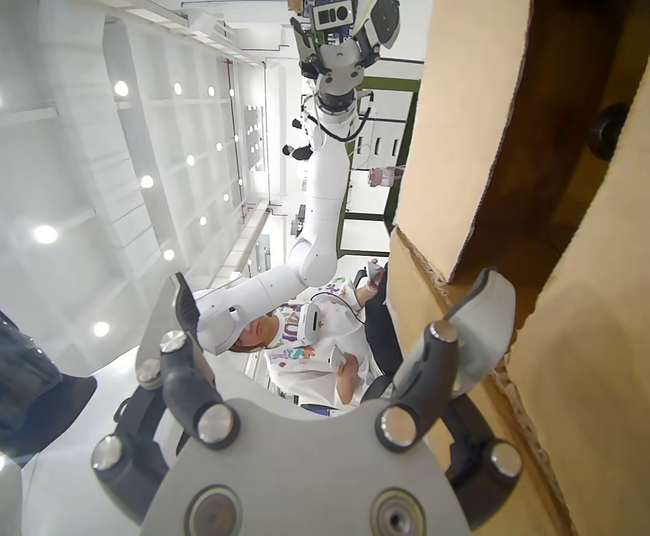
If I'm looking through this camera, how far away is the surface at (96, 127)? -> 352.3 cm
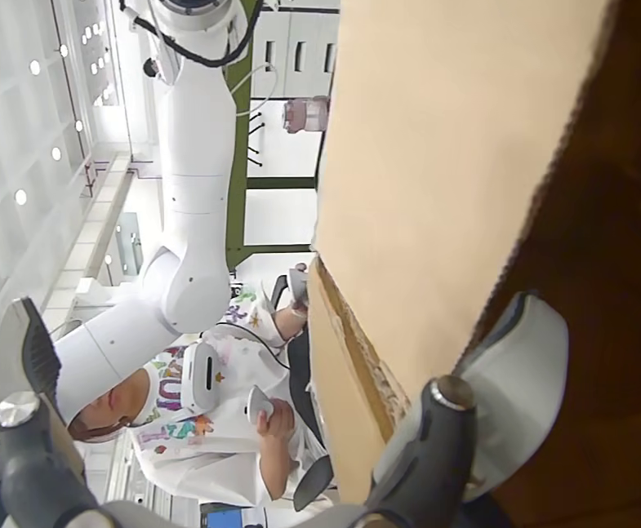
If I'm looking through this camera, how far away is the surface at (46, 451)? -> 6.4 cm
